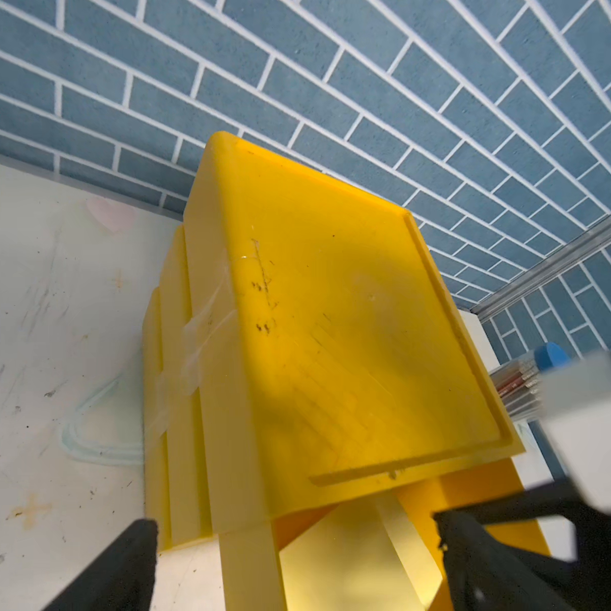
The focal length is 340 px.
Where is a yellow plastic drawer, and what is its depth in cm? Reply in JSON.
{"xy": [335, 370], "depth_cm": 16.9}
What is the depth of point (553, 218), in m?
0.642
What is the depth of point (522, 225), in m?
0.645
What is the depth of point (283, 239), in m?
0.198
